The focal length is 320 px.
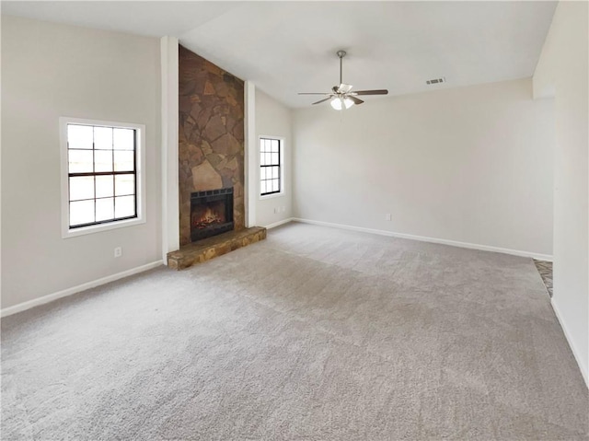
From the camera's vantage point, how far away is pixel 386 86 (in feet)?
18.9

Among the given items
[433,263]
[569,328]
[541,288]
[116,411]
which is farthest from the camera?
[433,263]

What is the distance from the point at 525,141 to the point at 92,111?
626 centimetres

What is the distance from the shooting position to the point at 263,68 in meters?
5.52

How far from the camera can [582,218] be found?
2.47 metres

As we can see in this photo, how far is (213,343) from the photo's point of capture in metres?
2.75

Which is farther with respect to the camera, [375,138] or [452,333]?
[375,138]

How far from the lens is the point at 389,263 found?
4.94 meters

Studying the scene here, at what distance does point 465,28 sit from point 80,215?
17.0 ft

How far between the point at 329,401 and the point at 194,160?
4.28 m

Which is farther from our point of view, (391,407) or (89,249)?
(89,249)

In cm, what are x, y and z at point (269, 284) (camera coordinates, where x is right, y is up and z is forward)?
(-33, -82, 411)

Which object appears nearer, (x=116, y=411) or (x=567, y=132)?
(x=116, y=411)

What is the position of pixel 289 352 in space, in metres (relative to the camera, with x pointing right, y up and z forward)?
(-0.04, -1.09, 2.63)

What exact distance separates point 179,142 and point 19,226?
236cm

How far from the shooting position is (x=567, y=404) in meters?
2.05

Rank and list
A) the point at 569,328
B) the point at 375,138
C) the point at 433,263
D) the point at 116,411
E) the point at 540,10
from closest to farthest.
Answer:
the point at 116,411, the point at 569,328, the point at 540,10, the point at 433,263, the point at 375,138

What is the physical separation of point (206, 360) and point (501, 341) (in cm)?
254

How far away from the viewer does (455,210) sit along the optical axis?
5922 mm

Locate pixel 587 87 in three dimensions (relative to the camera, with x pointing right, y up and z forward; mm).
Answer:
(2157, 982, 2330)

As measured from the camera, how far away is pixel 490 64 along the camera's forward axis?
4660mm

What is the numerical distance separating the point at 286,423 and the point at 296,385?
0.34 metres

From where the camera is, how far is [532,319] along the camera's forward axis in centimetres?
319
